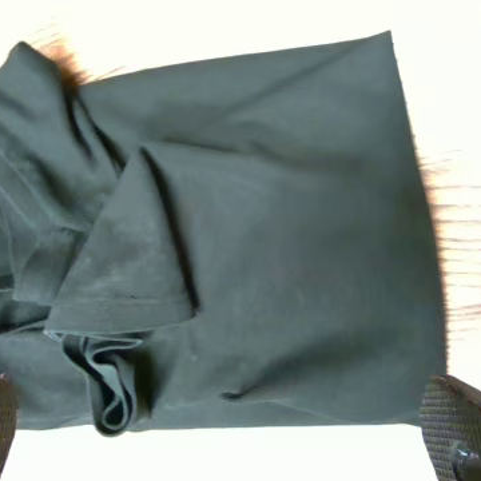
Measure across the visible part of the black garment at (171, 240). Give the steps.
Real size: about 23.2 cm
Edge pixels: (166, 66), (177, 427)
Size in the image = sqrt((177 - 166)^2 + (427 - 66)^2) = 361 px
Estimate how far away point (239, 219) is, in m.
0.24
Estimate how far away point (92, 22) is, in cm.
25.9
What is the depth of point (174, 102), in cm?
25.4
